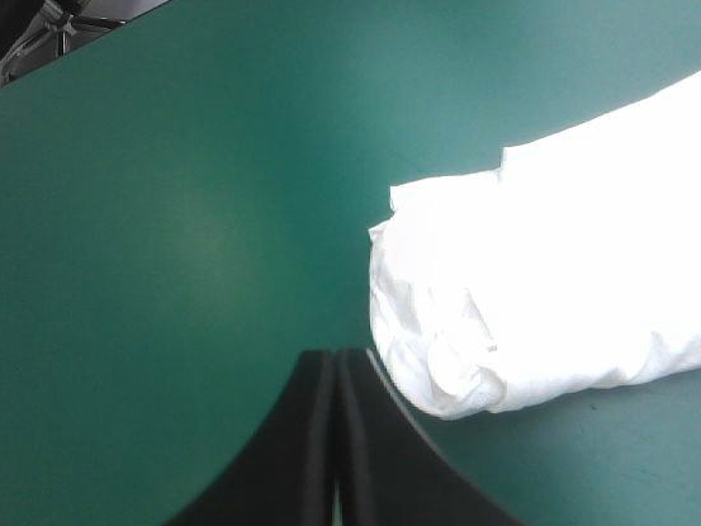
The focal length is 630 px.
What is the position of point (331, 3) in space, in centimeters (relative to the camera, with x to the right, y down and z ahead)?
(-1.6, -22.6, 53.4)

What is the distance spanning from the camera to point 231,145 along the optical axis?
0.53 m

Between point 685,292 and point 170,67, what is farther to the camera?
point 170,67

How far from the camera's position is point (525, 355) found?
0.41 m

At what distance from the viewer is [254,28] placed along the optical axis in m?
0.55

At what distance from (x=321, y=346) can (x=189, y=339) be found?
11.0 centimetres

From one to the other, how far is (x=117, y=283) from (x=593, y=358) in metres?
0.37

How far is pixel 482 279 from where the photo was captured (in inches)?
16.80

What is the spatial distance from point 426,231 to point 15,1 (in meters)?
1.27

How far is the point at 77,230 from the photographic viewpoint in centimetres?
55.1

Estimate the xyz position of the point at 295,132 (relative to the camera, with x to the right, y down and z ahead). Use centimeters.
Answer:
(-4.5, -10.8, 50.9)

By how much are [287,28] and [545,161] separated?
0.840 ft

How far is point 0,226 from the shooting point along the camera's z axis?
0.58 metres

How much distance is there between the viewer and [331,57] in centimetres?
51.9

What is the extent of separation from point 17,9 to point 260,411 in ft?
4.19

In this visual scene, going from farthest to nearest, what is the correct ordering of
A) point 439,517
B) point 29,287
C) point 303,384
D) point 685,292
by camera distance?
point 29,287 > point 685,292 > point 303,384 > point 439,517

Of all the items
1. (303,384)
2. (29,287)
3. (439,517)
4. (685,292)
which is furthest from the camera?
(29,287)

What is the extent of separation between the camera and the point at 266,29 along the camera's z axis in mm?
548

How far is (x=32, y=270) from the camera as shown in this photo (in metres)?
0.56

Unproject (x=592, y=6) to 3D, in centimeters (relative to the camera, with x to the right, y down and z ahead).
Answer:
(17.7, -18.8, 46.0)

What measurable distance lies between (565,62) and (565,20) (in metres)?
0.04

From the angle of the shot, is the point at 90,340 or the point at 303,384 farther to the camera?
the point at 90,340

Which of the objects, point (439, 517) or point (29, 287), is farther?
point (29, 287)
